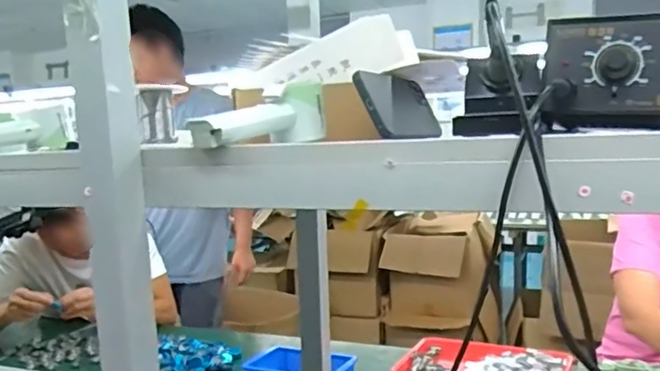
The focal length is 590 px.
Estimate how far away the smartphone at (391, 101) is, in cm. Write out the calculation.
Edge pixels: (353, 75), (441, 135)
Real span parallel to the image plane ~ 11.7 cm
Span in the image = sqrt((441 - 353)**2 + (135 - 75)**2) = 107 px
Depth = focal length * real span / span in the image = 590 * 11.7 / 107 = 64.5 cm
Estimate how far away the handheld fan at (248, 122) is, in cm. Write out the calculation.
Edge pixels: (186, 124), (323, 113)
Real span parallel to the image plane ~ 13.6 cm
Span in the image = sqrt((323 - 186)**2 + (124 - 113)**2) = 137 px
Depth = focal length * real span / span in the image = 590 * 13.6 / 137 = 58.6 cm
